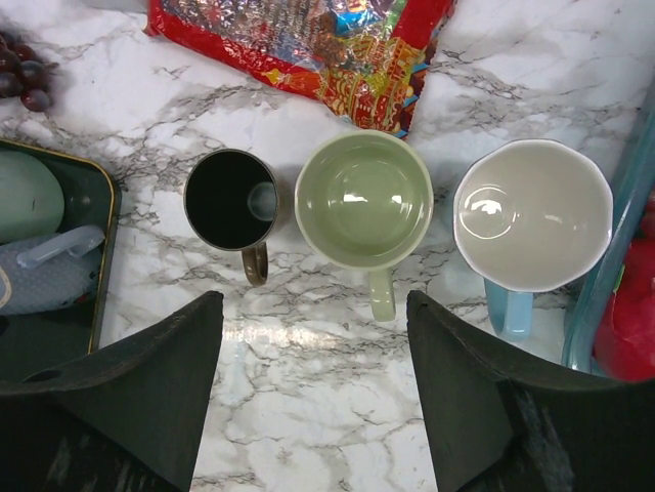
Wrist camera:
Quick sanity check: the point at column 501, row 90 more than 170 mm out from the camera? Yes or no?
Yes.
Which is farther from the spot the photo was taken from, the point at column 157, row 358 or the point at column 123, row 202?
The point at column 123, row 202.
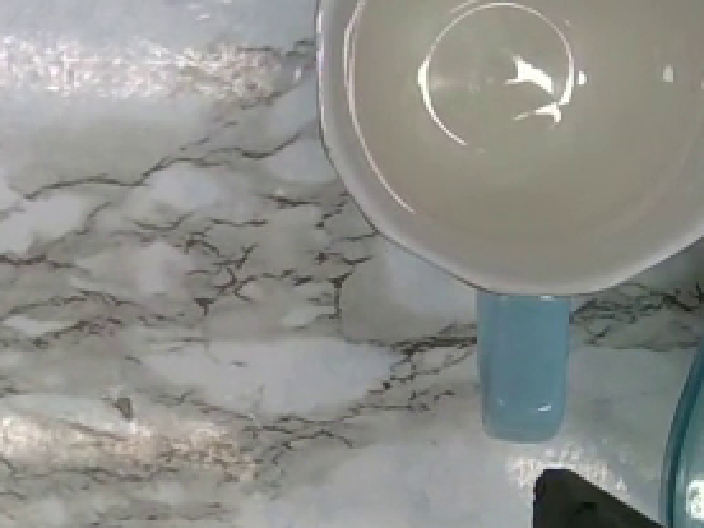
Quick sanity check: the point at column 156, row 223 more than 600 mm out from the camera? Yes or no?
No.
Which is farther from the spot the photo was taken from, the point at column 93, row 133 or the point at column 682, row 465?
The point at column 93, row 133.
